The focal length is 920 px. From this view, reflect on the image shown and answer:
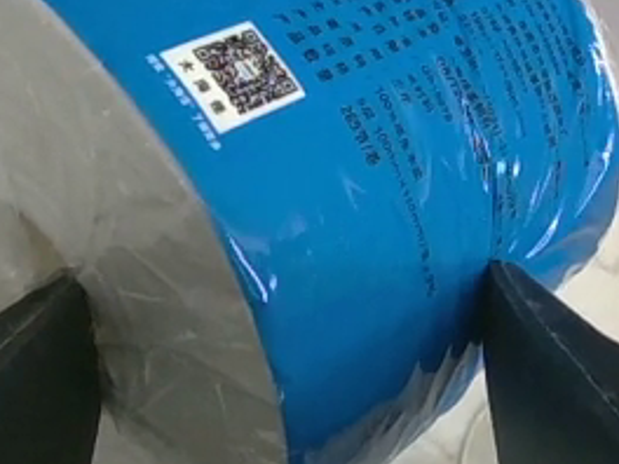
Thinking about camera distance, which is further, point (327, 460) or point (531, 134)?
point (531, 134)

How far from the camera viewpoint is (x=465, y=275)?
0.126 m

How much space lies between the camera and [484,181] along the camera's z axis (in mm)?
129

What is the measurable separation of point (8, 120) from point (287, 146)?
3.8 cm

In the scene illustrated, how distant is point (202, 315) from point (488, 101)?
0.176 ft

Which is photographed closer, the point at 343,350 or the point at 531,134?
the point at 343,350

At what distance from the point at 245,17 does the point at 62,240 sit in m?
0.038

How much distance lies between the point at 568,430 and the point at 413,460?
0.593ft

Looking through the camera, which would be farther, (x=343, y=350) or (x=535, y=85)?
(x=535, y=85)

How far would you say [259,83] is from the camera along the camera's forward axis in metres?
0.111

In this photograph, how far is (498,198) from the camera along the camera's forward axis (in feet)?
0.430

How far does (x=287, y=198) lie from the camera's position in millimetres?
108

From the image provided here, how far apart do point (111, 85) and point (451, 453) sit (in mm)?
194

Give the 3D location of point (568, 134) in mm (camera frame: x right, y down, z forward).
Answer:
(41, -15, 144)

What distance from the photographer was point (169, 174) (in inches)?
4.04

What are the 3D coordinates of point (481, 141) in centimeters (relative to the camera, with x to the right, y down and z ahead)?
(2.5, -1.3, 12.9)

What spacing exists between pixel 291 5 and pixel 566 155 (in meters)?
0.052

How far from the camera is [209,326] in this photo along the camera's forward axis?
109mm

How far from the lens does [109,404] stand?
0.370 feet

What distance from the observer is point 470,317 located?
0.118 metres

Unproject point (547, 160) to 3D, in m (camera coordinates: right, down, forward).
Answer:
(0.036, -0.011, 0.139)
